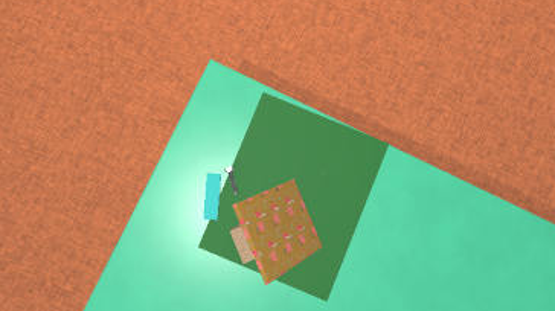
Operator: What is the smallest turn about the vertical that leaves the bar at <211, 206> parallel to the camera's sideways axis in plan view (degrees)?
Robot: Approx. 86 deg.
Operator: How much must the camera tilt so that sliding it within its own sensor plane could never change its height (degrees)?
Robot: Approx. 3 deg.
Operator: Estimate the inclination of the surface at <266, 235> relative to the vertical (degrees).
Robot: Approx. 32 deg.
